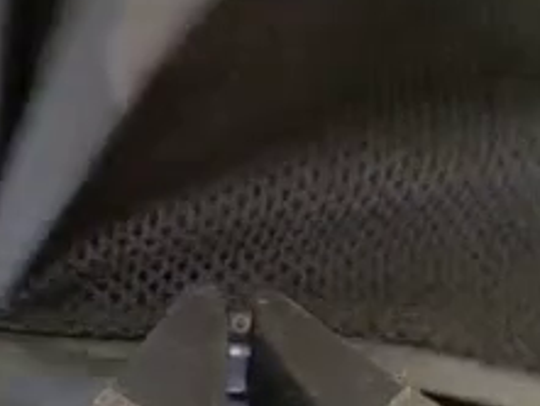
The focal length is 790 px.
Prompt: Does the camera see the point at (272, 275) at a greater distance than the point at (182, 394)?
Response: yes

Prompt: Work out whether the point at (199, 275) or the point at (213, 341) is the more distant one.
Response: point at (199, 275)

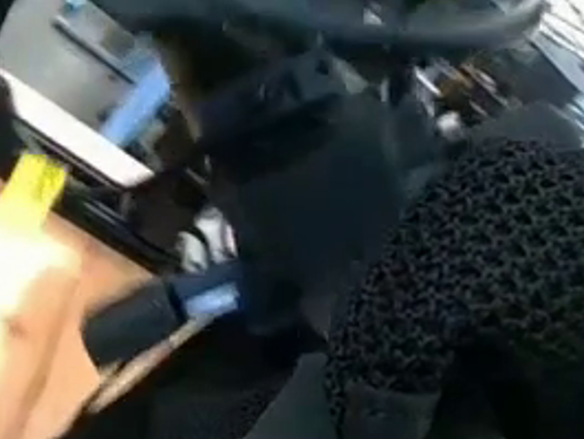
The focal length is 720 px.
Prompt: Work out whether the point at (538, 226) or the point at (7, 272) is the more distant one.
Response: point at (7, 272)

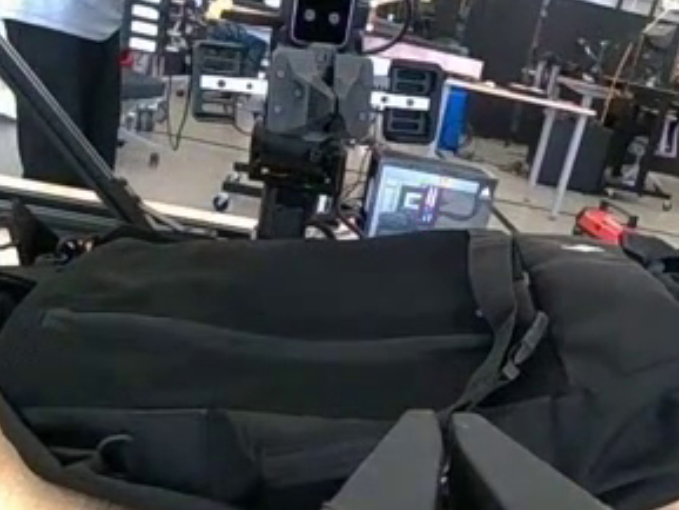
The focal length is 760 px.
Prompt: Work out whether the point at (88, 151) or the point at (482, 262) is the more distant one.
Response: point at (88, 151)

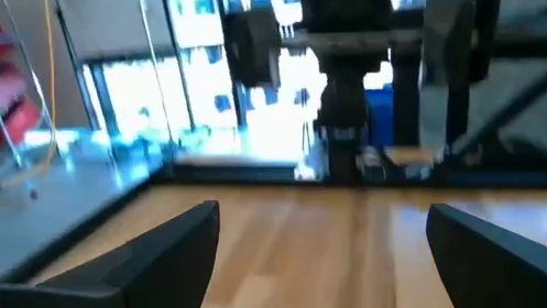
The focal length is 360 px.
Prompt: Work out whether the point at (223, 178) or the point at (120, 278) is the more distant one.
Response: point at (223, 178)

